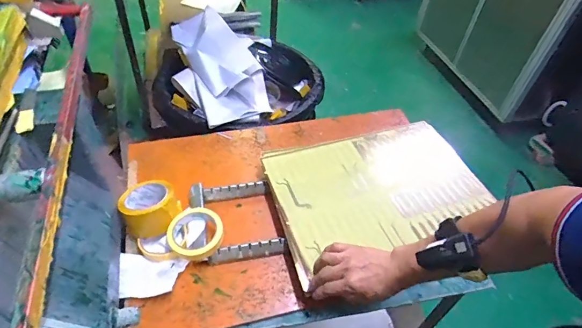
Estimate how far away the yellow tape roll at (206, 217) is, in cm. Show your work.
Edges: (166, 233), (223, 233)
Real size ~ 10.7 cm
Apparent size = 223 - 166 = 57 px
Focal length ~ 380 px
Distance from the camera = focal length * real size / apparent size = 380 * 10.7 / 57 = 71.3 cm
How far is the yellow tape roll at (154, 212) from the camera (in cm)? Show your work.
Edges: (117, 209), (182, 209)
Real size ~ 12.3 cm
Apparent size = 182 - 117 = 65 px
Distance from the camera = focal length * real size / apparent size = 380 * 12.3 / 65 = 71.9 cm
